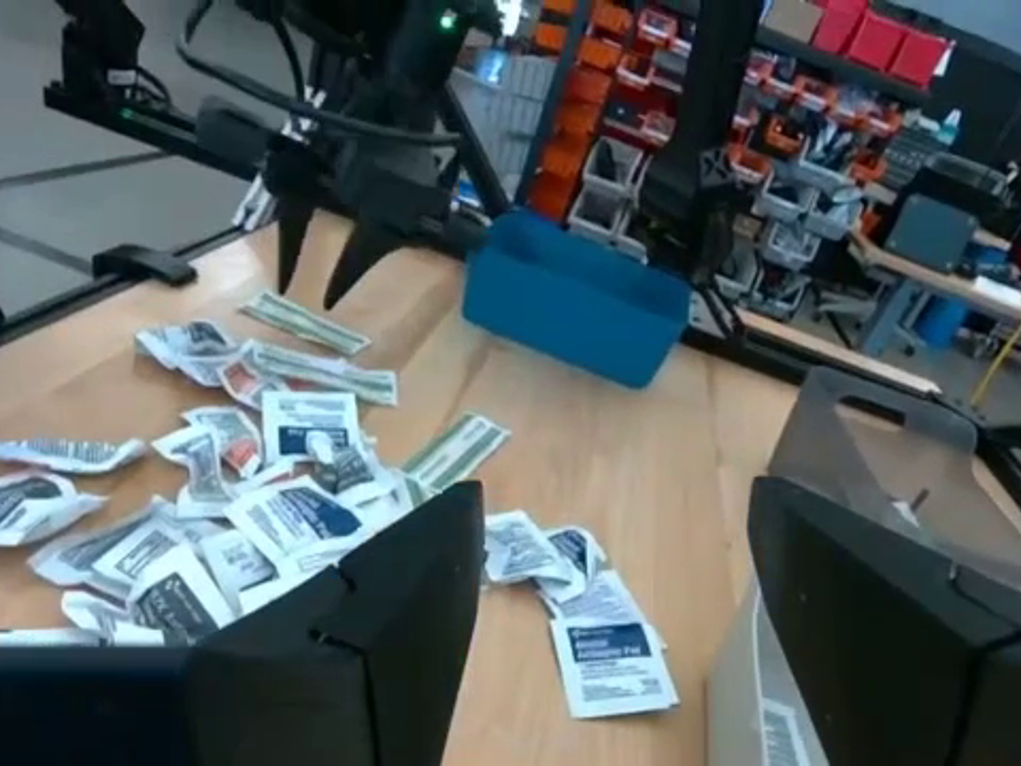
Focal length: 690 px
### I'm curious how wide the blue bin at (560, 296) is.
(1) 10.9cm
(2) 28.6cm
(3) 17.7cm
(3)

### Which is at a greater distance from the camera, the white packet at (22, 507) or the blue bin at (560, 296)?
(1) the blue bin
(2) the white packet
(1)

